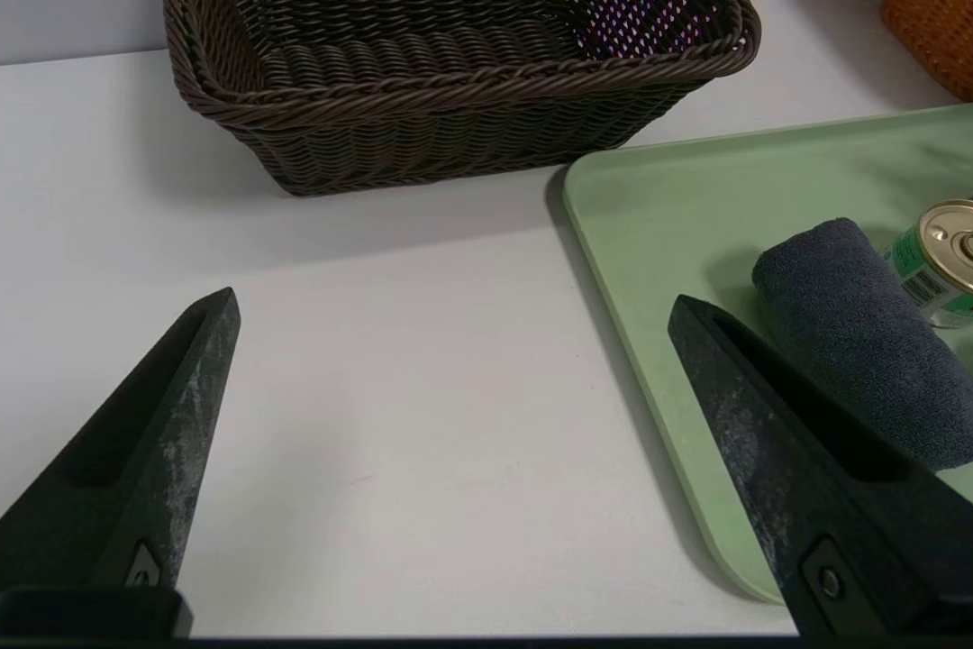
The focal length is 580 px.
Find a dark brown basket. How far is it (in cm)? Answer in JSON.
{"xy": [377, 93], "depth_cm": 26.5}
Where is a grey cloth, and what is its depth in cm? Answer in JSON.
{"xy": [854, 336], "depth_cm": 27.1}
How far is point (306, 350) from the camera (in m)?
0.310
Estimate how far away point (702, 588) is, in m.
0.257
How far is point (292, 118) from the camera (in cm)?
25.9
